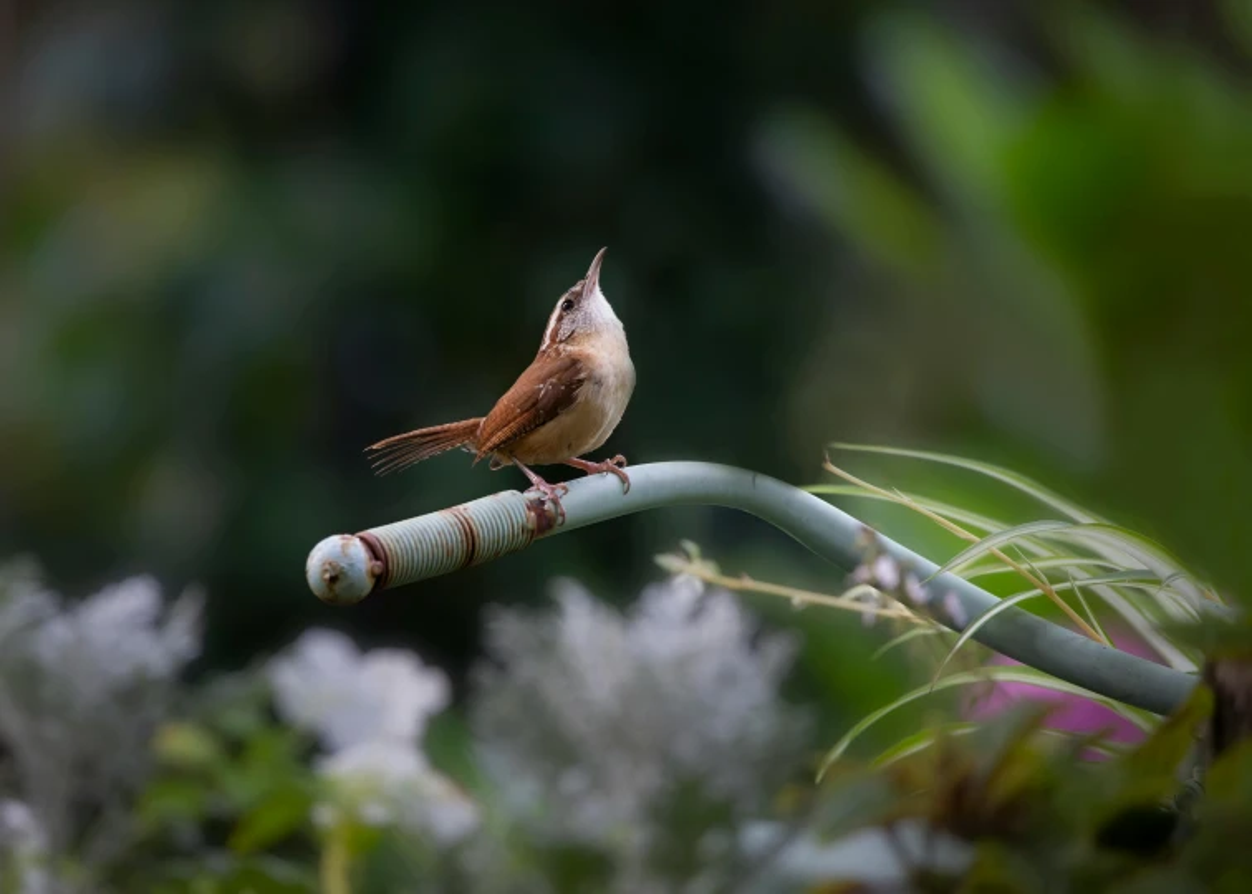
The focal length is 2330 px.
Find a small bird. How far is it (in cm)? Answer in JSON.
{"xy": [545, 401], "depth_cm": 104.0}
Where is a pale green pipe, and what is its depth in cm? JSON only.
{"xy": [722, 489], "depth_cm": 84.2}
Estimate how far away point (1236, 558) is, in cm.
83.0
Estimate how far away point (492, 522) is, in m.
0.81
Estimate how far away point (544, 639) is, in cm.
95.8
